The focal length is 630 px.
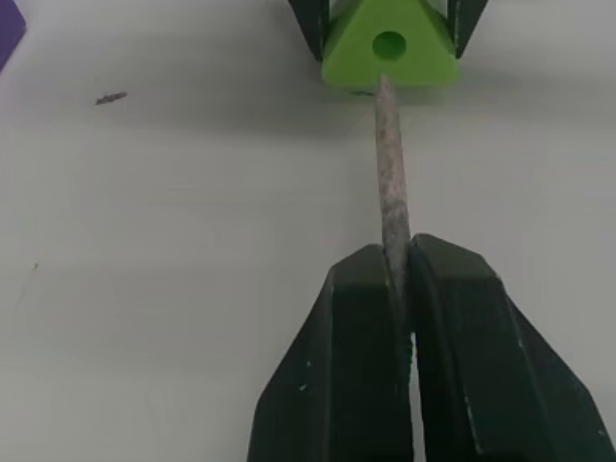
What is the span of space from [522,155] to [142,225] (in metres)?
0.086

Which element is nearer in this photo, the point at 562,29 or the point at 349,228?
the point at 349,228

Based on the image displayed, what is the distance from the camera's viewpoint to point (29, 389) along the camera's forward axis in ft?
0.392

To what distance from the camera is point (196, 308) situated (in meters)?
0.125

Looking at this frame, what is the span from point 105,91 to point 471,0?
0.091m

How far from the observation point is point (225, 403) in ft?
0.378

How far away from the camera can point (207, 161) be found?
0.144 metres

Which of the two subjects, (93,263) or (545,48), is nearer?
(93,263)

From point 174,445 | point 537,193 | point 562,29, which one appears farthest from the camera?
point 562,29

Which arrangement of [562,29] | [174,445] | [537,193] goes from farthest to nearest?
[562,29]
[537,193]
[174,445]

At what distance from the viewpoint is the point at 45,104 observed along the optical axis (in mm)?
156

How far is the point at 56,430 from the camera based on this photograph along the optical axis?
4.53 inches

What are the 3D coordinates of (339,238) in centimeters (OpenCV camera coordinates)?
(0.7, 0.1, 13.1)

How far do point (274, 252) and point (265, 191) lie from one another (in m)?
0.015

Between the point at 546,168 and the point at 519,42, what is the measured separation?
4.1 centimetres

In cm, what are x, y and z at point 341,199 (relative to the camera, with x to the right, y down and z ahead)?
(0.7, -0.7, 13.6)

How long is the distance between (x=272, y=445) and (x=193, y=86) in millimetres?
110

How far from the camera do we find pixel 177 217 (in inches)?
5.37

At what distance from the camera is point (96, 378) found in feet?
0.392

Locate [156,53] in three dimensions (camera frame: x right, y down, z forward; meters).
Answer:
(-0.039, -0.046, 0.163)

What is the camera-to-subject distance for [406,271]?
9.3 cm

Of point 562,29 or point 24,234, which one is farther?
point 562,29
